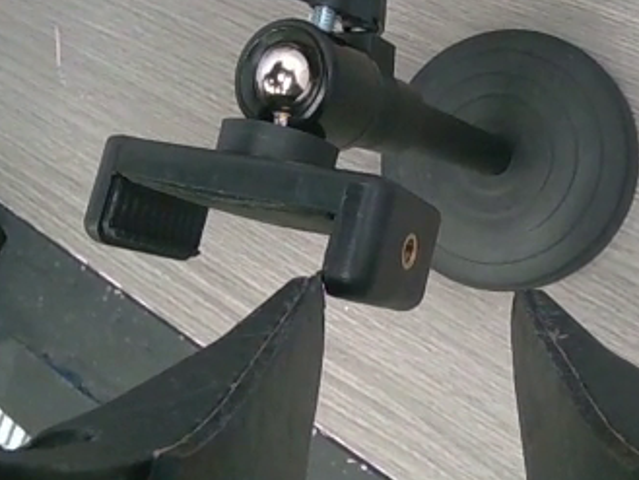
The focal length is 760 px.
Operator: Depth estimate for the spot at x=439, y=76, please. Round it. Reply in plain English.
Robot: The depth is 32 centimeters.
Operator: what is distance of the spot at x=88, y=405 to the camera
Round it. Reply in plain English.
Robot: Approximately 44 centimeters.
Operator: how far past the spot at x=387, y=389 is the spot at x=10, y=243, depth-wise
Round it. Reply in plain English.
Robot: 12 centimeters farther.
Operator: For this image, is the camera closer to the spot at x=535, y=39 or not, when compared with the spot at x=251, y=273? Answer yes or no.
Robot: Yes
Operator: Give the depth of the spot at x=8, y=329 relative to the camera. Round it. Reply in plain English.
Robot: That's 47 centimeters.
